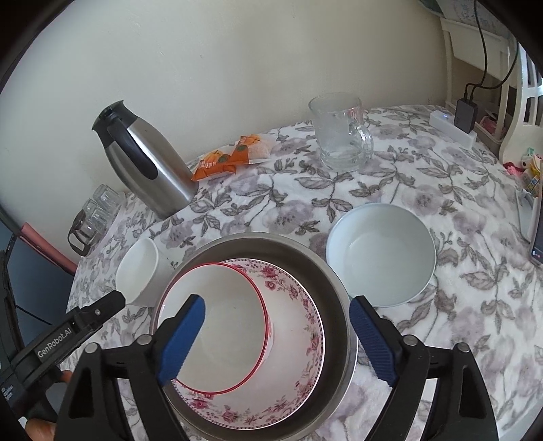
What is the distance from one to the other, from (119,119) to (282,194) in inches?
12.07

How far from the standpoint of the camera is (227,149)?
414 mm

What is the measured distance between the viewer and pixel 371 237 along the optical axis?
0.22 metres

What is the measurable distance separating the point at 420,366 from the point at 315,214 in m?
0.25

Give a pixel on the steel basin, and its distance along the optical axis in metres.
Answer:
(339, 288), 0.171 metres

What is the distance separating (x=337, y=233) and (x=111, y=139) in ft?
1.29

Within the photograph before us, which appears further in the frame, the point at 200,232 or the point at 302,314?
the point at 200,232

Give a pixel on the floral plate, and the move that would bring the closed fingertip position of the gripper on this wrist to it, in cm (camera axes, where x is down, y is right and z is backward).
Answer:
[305, 319], offset (3.8, 2.7, -5.4)

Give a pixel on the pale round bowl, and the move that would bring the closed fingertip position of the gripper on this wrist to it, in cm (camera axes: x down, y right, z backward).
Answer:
(379, 254), offset (-1.9, 11.5, -8.2)

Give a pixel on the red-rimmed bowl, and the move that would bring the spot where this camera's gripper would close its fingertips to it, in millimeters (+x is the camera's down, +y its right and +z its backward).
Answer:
[217,325], offset (62, -67, -87)

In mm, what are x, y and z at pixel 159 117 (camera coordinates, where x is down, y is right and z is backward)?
(-323, -307, -422)

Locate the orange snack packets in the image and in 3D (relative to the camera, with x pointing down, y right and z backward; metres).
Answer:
(230,157), at (-0.162, -0.088, -0.385)

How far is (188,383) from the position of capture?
0.14 meters

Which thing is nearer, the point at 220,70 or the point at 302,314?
the point at 302,314

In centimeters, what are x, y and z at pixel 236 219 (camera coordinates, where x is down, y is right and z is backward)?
(-3.2, -6.4, -33.7)

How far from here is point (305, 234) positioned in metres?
0.28

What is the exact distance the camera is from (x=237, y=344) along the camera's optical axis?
0.20 meters

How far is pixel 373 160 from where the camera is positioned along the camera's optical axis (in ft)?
1.01

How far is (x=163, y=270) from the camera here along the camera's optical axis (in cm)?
27.6

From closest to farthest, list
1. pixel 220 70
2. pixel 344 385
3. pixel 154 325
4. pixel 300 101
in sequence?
pixel 344 385 → pixel 154 325 → pixel 220 70 → pixel 300 101

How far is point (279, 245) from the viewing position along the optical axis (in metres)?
0.21

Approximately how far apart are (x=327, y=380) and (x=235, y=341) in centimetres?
10.8
